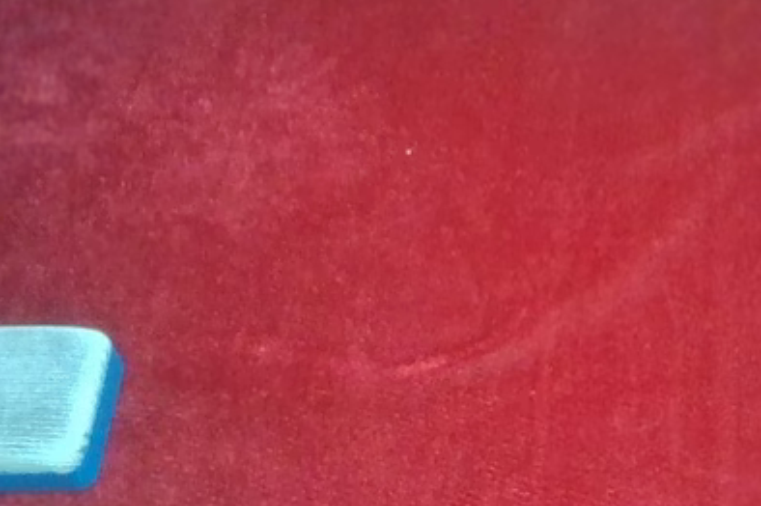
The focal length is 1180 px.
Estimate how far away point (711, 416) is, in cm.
40.7
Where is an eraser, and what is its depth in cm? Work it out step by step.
Pixel: (14, 408)
Opposite edges: (25, 327), (25, 491)
Size in pixels = 491 - 327 = 164 px
True size ≈ 5.7 cm
Depth = focal length · true size / size in pixels = 1180 · 5.7 / 164 = 41.0 cm
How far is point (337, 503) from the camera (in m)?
0.397
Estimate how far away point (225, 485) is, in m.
0.403
